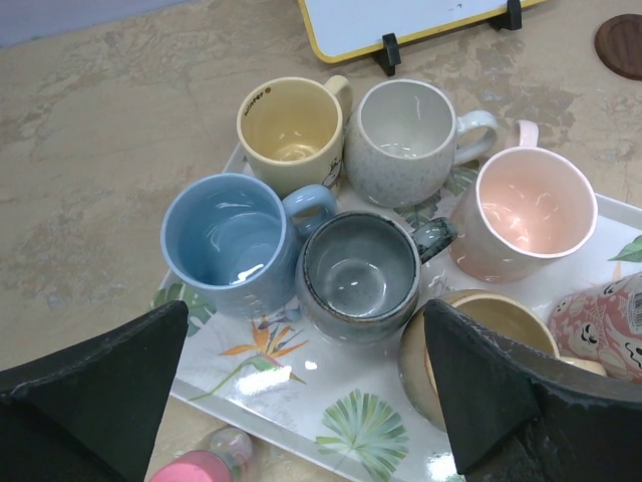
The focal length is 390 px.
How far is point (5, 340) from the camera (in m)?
0.344
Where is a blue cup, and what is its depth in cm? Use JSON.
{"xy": [233, 240], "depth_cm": 35.2}
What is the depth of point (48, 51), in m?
0.449
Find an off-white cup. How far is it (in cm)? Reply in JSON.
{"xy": [291, 119], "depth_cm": 33.7}
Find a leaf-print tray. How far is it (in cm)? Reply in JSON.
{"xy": [328, 401], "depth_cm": 32.0}
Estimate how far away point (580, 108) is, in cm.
41.4
